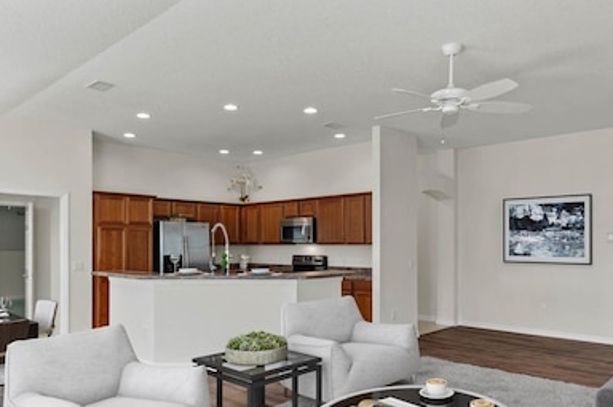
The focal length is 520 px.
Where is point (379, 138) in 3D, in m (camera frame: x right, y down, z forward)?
(0.91, -0.82, 6.64)

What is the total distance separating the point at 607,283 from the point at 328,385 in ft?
15.8

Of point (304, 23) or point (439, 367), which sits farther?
point (439, 367)

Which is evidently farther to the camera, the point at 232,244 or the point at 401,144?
the point at 232,244

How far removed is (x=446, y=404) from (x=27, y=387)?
2296 mm

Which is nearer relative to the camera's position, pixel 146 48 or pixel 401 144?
pixel 146 48

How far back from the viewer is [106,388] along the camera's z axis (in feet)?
9.78

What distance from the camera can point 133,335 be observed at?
5554 millimetres

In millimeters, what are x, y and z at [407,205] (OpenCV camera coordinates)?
(1376, 35, 7098)

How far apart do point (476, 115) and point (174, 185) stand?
15.9ft

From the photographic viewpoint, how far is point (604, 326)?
6787 millimetres

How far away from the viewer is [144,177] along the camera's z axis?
8.13 meters

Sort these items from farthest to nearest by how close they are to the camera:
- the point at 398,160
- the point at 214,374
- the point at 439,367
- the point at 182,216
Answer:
the point at 182,216 > the point at 398,160 > the point at 439,367 > the point at 214,374

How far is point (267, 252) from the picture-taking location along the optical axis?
941cm

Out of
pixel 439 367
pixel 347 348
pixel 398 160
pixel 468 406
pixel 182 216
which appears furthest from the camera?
pixel 182 216

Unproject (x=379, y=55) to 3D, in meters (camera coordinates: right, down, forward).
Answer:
(0.56, -1.15, 4.15)

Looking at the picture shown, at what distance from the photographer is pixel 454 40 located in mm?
3851

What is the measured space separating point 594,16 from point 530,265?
4720 mm

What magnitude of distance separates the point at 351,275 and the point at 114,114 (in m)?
3.76

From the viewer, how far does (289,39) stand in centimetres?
382

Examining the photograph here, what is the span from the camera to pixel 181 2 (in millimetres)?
3237

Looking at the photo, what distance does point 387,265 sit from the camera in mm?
6652

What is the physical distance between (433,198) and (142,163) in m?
4.78
